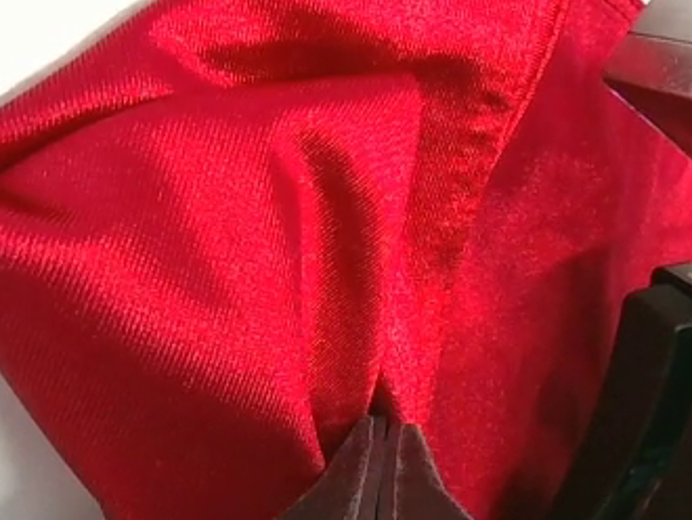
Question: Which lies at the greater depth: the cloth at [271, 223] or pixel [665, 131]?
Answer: pixel [665, 131]

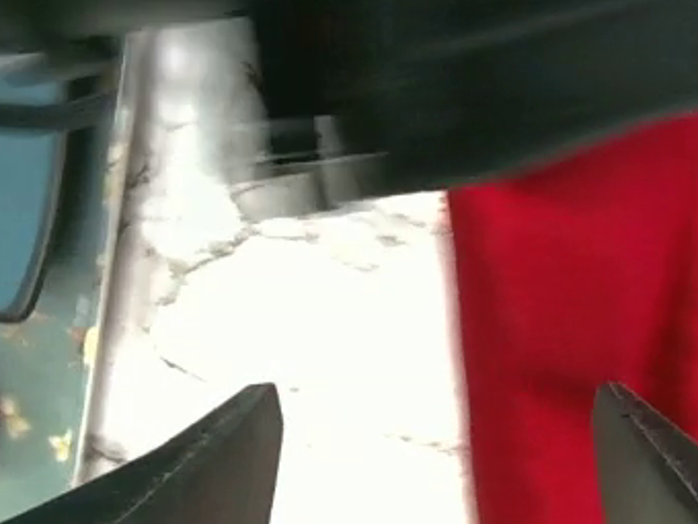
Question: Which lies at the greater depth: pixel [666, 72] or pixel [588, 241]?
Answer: pixel [588, 241]

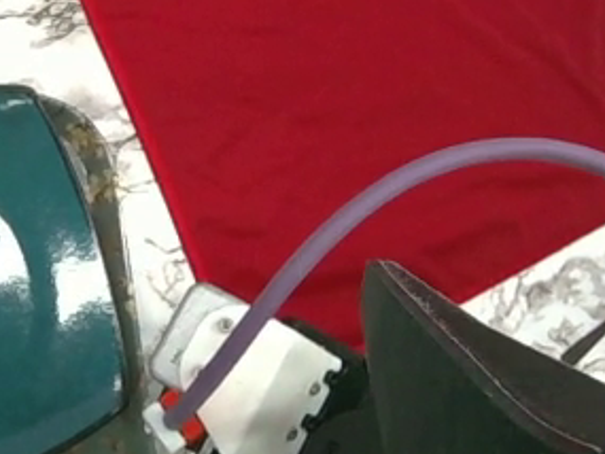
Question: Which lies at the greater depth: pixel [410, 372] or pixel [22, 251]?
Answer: pixel [22, 251]

